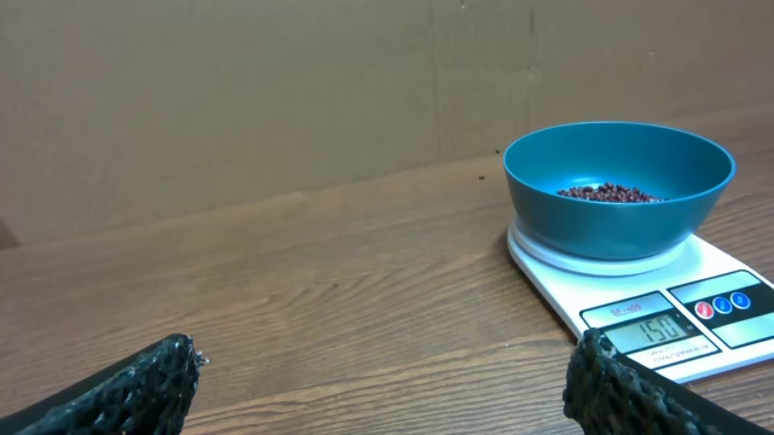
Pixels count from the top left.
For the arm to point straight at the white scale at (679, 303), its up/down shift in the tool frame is 0.11 metres down.
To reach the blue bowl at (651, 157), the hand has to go right.
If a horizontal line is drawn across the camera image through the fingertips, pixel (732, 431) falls below it.
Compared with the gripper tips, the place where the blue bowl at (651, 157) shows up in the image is higher.
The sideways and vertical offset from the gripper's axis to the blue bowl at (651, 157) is 0.25 metres right and 0.04 metres down.
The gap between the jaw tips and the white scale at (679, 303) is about 0.29 metres.
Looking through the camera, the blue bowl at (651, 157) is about 0.37 metres away.
